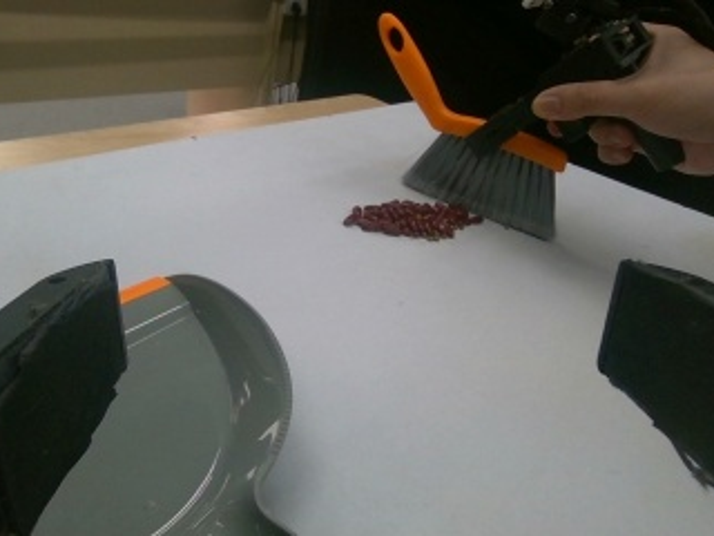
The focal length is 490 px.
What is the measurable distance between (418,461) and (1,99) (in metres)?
1.561

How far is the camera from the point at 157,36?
149.0cm

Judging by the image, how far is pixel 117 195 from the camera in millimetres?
353

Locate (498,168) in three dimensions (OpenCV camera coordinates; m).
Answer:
(0.126, -0.089, 0.448)

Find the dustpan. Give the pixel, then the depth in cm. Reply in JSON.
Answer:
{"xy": [172, 445], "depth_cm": 19.6}

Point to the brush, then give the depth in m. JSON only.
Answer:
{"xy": [483, 168], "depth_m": 0.451}

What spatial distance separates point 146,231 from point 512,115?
0.956ft

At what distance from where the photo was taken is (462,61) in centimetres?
112.0

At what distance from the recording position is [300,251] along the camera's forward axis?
1.124 feet

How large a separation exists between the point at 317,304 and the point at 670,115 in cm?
26.0

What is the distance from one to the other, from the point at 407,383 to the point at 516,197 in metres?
0.251

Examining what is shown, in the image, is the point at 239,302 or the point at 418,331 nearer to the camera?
the point at 239,302

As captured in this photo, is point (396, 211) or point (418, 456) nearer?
point (418, 456)

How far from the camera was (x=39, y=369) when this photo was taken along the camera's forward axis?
2.38 inches

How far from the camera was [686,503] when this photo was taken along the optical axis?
0.236 m

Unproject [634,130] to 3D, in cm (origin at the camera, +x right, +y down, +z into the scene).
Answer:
(20.0, -10.0, 37.1)

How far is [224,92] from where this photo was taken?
5.827ft

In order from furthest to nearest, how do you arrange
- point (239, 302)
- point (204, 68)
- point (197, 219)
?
point (204, 68)
point (197, 219)
point (239, 302)

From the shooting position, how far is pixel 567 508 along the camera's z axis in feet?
0.720
